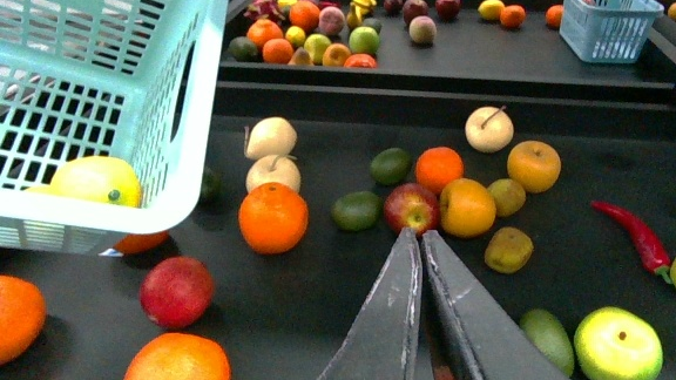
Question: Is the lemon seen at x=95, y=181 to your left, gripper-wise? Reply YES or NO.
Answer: YES

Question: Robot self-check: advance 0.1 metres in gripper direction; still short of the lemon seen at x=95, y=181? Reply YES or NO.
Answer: YES

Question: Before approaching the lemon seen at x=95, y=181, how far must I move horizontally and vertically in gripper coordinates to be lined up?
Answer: left: 0.237 metres, down: 0.148 metres

